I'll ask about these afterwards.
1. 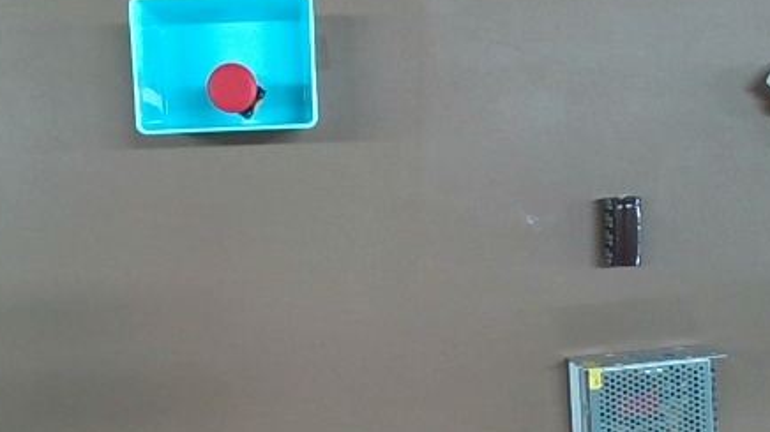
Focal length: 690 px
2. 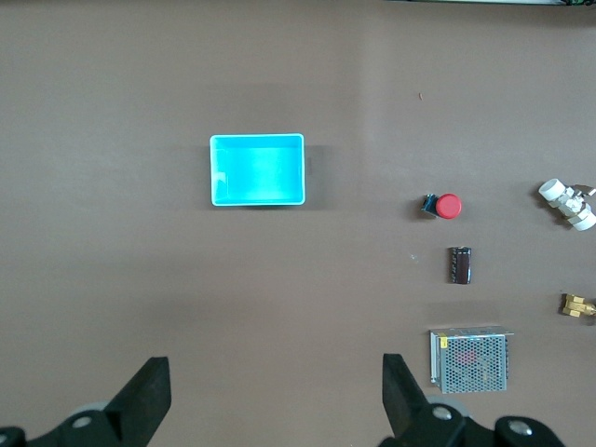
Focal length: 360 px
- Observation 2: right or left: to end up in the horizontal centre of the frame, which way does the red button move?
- left
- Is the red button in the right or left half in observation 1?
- left
